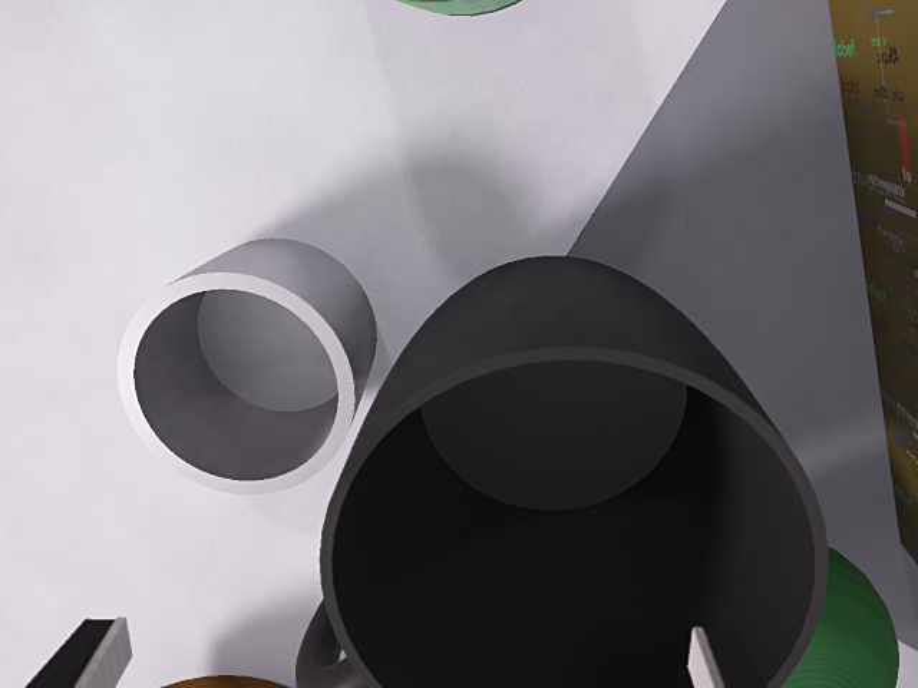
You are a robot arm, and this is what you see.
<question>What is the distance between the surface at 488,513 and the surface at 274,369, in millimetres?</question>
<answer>72</answer>
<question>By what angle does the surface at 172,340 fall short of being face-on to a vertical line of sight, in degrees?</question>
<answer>88</answer>
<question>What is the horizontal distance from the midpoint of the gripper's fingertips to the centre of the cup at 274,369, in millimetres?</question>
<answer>50</answer>
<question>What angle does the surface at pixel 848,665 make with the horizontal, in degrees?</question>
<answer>35</answer>
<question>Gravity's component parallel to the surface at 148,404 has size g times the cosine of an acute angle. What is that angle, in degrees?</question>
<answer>1</answer>
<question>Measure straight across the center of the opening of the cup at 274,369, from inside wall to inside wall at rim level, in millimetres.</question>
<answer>48</answer>
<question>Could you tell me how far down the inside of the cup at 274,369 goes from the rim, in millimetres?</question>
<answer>38</answer>
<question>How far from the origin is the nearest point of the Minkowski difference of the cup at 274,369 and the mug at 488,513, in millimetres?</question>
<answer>4</answer>
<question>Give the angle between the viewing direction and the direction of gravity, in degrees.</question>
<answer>20</answer>
